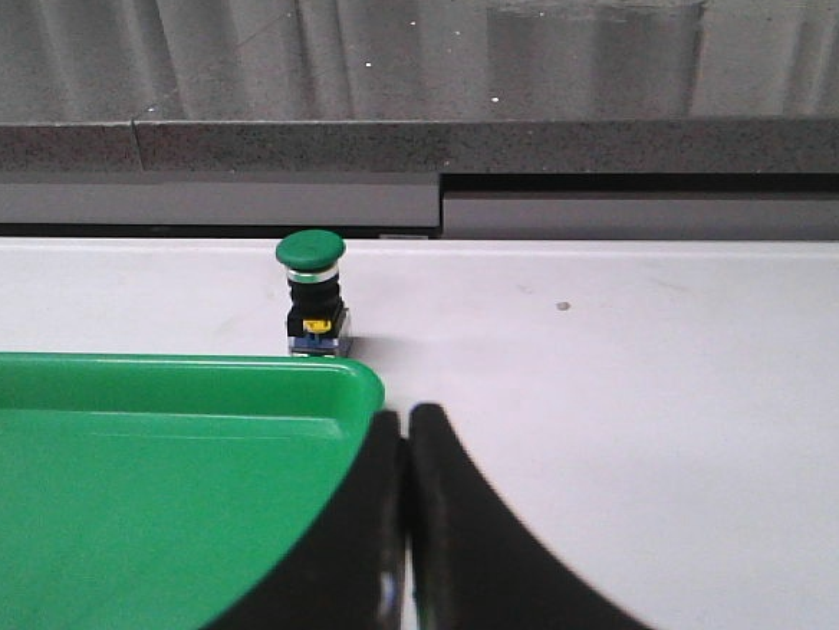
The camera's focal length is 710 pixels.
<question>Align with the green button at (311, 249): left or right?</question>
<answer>Left, no doubt.</answer>
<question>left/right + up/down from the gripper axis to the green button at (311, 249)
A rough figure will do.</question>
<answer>It's 5 cm to the left and 5 cm down.</answer>
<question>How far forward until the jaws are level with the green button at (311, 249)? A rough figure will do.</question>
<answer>Roughly 26 cm.</answer>
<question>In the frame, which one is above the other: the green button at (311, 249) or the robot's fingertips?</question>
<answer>The green button at (311, 249) appears above the robot's fingertips in the frame.</answer>
